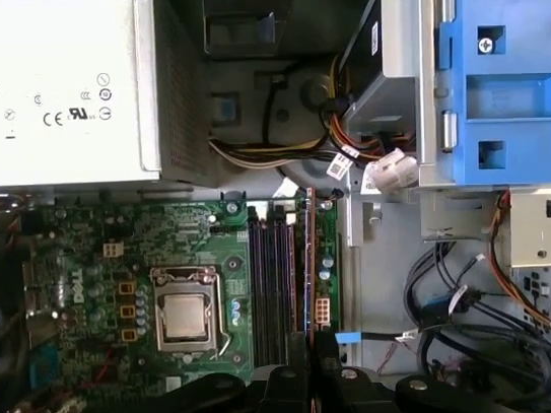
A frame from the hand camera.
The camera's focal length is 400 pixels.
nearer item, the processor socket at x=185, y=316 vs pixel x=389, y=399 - pixel x=389, y=399
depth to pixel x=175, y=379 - 31.0 centimetres
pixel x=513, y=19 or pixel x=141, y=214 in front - pixel x=513, y=19
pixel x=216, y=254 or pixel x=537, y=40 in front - pixel x=537, y=40
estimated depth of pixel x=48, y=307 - 30.9 centimetres
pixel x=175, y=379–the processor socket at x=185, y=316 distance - 5.4 centimetres
